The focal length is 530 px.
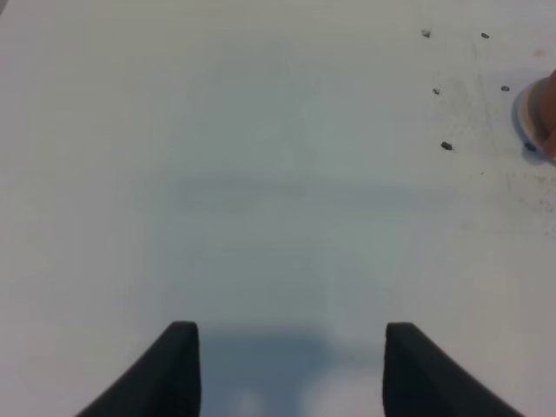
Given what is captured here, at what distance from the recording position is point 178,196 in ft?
1.31

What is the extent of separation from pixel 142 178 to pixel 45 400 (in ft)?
0.55

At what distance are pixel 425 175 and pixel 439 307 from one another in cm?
11.6

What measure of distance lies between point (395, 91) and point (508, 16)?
181 mm

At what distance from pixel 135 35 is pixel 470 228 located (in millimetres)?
346

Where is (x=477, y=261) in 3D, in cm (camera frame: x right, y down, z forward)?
(14.6, 4.1, 38.6)

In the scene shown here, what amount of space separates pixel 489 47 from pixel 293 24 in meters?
0.20

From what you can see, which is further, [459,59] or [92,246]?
[459,59]

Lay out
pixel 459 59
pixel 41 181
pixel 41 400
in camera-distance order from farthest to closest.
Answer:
pixel 459 59, pixel 41 181, pixel 41 400

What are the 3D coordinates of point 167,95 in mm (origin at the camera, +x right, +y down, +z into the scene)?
(-94, -94, 458)

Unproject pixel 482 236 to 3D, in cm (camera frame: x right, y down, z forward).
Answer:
(15.4, 2.4, 39.9)

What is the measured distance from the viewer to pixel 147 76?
1.544 feet

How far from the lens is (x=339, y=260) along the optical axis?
37.8 centimetres

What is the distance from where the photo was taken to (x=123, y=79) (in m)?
0.47

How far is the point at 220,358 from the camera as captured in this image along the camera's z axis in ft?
1.09

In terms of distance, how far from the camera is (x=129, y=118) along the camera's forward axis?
1.443ft

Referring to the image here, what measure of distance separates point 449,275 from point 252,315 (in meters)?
0.14

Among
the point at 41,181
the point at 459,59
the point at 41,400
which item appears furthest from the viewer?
the point at 459,59

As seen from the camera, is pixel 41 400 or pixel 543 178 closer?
pixel 41 400

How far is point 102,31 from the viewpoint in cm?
50.1

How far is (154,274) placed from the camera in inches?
14.25

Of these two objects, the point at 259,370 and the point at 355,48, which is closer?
the point at 259,370

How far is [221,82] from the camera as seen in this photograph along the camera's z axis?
471mm
